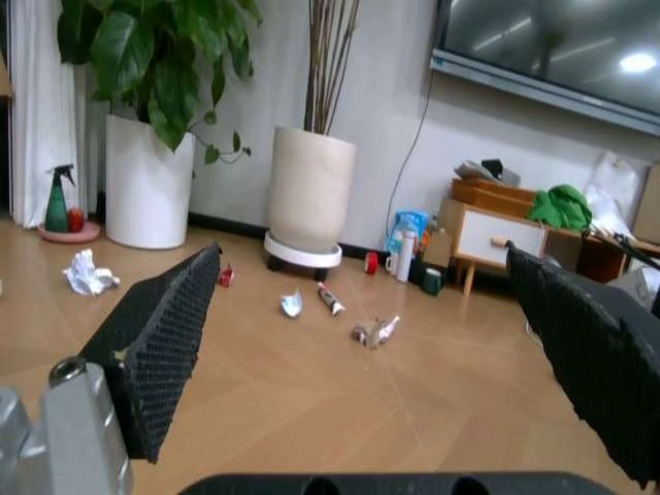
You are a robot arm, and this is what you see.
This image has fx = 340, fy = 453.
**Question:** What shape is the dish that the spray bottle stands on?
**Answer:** The dish is round.

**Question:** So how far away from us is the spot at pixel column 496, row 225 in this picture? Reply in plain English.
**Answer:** Close to 1.77 meters.

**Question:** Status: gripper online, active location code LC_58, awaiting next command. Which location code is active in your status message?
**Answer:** The active location code is LC_58.

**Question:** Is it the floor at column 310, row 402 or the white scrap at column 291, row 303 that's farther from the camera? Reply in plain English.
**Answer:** The white scrap is farther.

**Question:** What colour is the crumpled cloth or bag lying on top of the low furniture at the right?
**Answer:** Bright green.

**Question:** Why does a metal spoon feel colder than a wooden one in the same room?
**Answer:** Metal conducts heat away from your hand faster than wood does, so it feels colder.

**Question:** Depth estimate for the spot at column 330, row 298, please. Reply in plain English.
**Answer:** 1.32 meters.

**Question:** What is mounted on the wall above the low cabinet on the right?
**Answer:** A large flat screen is mounted on the wall above the cabinet.

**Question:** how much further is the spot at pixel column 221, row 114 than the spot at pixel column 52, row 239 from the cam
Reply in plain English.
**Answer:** It's 0.58 meters farther away.

